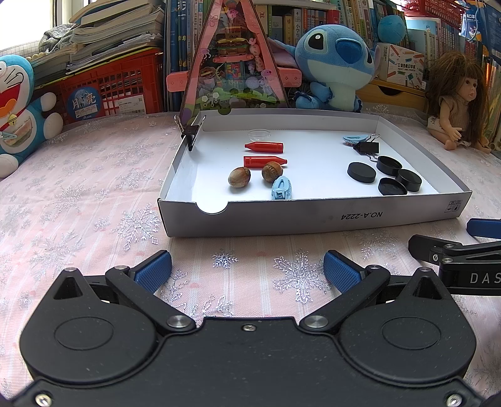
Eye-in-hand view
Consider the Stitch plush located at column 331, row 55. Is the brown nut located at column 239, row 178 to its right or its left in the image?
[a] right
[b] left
b
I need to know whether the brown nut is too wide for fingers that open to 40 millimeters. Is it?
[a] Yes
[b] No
b
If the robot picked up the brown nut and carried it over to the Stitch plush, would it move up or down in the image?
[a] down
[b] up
b
